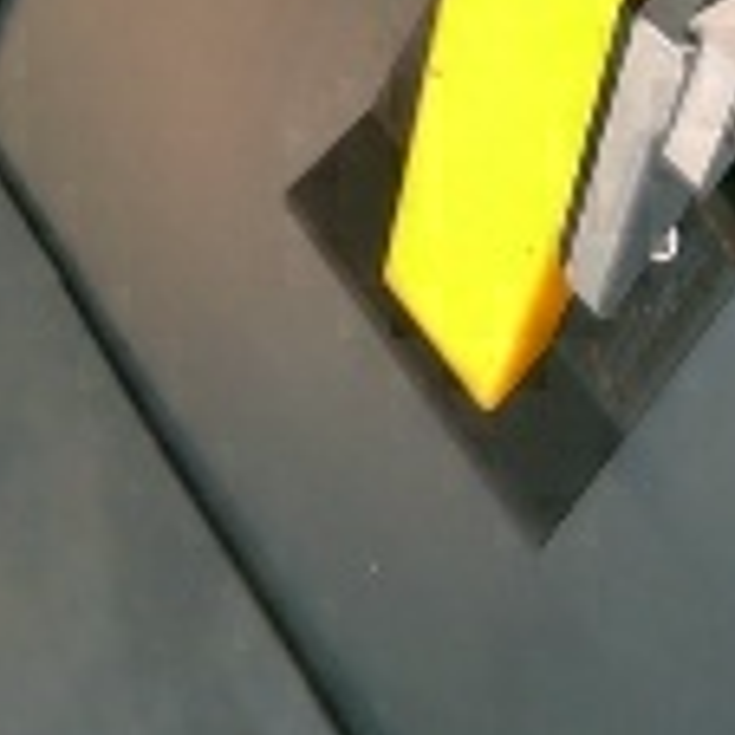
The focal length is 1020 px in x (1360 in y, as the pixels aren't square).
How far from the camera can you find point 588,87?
0.717 feet

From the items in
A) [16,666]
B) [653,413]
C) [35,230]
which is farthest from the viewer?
[35,230]

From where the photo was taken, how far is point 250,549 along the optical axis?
16.83 inches

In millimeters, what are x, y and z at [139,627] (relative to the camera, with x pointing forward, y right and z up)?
(414, -91, -77)

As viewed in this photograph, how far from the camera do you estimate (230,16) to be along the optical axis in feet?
1.266

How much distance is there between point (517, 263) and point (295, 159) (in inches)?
5.31

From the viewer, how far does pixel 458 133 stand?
0.870 ft

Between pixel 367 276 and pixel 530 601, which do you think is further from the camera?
pixel 530 601

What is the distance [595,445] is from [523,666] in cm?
7.6

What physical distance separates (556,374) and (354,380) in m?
0.084

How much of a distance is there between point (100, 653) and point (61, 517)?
0.148 ft

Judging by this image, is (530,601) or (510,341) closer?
(510,341)

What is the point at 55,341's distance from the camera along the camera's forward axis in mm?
441

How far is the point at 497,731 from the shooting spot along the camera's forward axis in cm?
38.4

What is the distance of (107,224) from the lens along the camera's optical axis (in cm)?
43.8

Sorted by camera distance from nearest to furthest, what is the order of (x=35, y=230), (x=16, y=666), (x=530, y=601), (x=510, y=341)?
1. (x=510, y=341)
2. (x=530, y=601)
3. (x=16, y=666)
4. (x=35, y=230)

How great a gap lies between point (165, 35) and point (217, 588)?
0.169 metres

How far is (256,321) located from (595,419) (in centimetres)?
14.0

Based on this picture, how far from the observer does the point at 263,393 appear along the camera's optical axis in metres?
0.411

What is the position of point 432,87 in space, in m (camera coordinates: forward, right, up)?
(0.265, 0.017, 0.056)

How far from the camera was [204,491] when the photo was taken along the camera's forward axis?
435 mm

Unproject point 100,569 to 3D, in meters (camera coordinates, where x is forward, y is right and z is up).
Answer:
(0.419, -0.108, -0.060)

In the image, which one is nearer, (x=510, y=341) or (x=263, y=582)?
(x=510, y=341)
